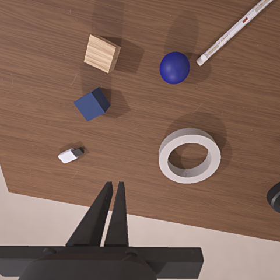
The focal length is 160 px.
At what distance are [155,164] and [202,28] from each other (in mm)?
230

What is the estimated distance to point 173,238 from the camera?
1968 mm

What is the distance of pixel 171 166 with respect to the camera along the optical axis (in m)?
0.311

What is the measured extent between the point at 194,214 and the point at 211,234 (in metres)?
1.879

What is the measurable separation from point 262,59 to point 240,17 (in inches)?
2.52

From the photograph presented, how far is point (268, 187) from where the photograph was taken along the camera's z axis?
12.77 inches

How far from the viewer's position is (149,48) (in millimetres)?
222

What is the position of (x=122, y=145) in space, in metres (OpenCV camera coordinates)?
(-0.032, 0.011, 0.306)

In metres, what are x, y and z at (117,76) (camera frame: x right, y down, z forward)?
(-0.033, -0.095, 0.245)

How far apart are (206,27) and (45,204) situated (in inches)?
85.08

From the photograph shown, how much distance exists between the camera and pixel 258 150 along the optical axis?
0.283 m

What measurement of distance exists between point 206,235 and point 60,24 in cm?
228.2

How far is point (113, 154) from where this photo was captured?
0.319 meters

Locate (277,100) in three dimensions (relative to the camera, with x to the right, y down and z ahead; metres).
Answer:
(0.211, -0.061, 0.238)

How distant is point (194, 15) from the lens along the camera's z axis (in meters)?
0.199

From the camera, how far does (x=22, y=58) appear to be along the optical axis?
0.247m

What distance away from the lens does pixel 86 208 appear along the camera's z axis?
1.817 metres
